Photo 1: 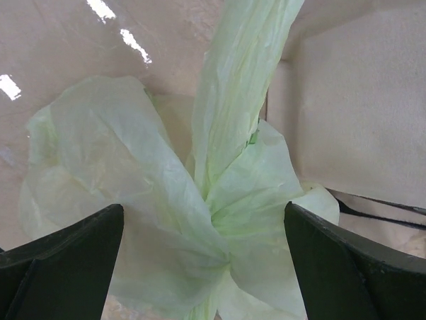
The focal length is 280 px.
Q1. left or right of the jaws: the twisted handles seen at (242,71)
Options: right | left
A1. right

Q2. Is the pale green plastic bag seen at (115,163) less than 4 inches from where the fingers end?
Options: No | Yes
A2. Yes

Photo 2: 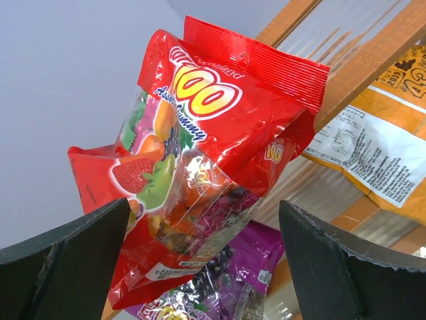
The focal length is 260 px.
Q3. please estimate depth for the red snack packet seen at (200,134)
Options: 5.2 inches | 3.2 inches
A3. 5.2 inches

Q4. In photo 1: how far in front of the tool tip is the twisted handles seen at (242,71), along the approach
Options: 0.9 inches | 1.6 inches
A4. 1.6 inches

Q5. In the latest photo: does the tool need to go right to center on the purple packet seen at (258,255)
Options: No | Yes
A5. Yes

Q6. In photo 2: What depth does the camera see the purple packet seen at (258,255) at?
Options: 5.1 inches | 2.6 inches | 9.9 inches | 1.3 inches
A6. 9.9 inches

